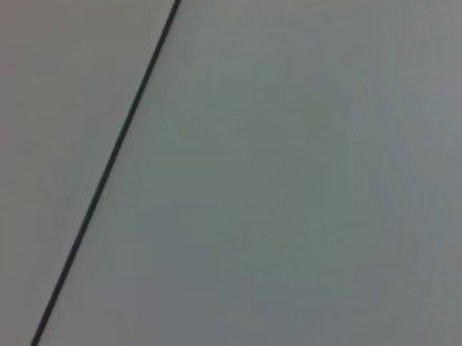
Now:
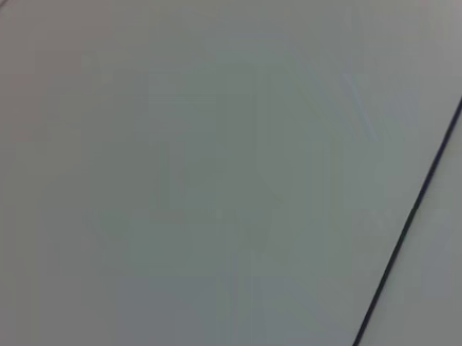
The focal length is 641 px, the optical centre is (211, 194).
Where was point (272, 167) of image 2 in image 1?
out of view
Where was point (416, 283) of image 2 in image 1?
[197, 40]
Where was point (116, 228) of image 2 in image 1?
out of view
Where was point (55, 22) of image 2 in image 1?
out of view
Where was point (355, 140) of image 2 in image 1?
out of view
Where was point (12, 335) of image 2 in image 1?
out of view
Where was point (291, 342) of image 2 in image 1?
[66, 108]
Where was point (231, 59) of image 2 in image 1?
out of view
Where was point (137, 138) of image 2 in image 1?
out of view
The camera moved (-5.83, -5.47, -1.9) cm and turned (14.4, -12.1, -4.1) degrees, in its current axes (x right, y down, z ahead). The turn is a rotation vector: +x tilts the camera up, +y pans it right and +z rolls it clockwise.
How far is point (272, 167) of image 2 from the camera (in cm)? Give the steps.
Match in image 1: out of view, so can't triangulate
Estimated depth ≈ 50.3 cm
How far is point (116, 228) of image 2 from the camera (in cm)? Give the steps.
Match in image 1: out of view, so can't triangulate
Estimated depth ≈ 47.6 cm
